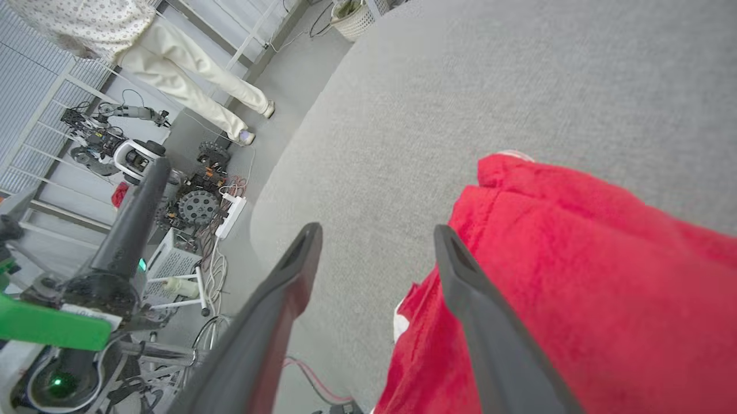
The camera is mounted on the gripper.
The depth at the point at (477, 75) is 9.3 inches.
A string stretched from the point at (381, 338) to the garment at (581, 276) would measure 5.5 inches.
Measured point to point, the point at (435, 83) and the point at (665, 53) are 6.4 inches apart.
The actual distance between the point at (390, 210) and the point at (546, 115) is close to 5.2 inches.
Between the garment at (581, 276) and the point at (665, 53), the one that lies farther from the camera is the point at (665, 53).
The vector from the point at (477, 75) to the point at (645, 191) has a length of 6.0 inches.
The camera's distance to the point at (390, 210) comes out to 9.6 inches.
